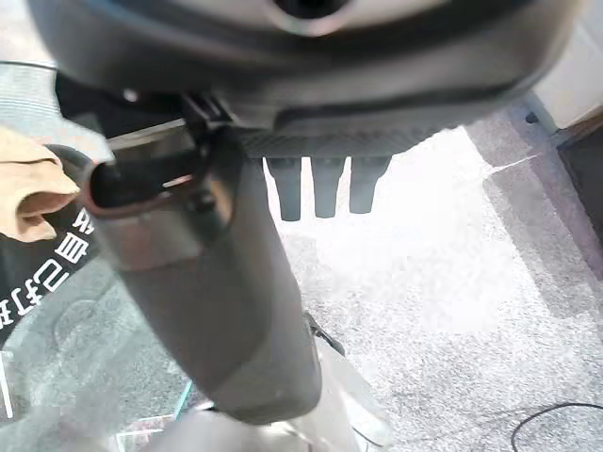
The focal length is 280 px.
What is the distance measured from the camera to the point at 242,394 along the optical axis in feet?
0.28

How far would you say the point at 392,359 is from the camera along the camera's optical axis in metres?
0.56

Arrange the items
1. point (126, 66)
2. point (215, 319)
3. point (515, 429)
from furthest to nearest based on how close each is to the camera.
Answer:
1. point (515, 429)
2. point (215, 319)
3. point (126, 66)

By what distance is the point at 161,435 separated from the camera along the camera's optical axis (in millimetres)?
159

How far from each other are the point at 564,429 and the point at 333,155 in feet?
2.51

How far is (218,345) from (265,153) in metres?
0.05

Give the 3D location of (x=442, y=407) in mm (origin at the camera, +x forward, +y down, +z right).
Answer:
(535, 325, 266)

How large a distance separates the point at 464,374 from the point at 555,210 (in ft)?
1.37

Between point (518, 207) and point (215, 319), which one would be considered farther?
point (518, 207)

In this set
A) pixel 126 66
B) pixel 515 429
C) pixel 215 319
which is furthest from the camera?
pixel 515 429

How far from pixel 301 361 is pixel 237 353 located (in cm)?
2.6

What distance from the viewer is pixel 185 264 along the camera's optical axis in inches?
2.29

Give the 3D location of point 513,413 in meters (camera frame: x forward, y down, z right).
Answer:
(0.536, 0.340, 0.404)

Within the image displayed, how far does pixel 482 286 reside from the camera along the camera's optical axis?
0.59 m

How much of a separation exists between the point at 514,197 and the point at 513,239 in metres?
0.10

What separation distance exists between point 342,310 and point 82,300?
1.875 feet

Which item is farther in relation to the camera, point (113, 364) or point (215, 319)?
point (113, 364)

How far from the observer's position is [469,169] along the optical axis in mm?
660

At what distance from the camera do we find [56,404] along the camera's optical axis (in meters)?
0.57

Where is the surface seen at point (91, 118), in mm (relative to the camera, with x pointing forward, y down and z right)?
(54, -22, -40)

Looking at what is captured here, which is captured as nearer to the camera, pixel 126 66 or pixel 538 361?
pixel 126 66

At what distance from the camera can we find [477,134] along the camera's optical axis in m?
0.69

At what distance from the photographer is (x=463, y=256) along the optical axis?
1.984 feet
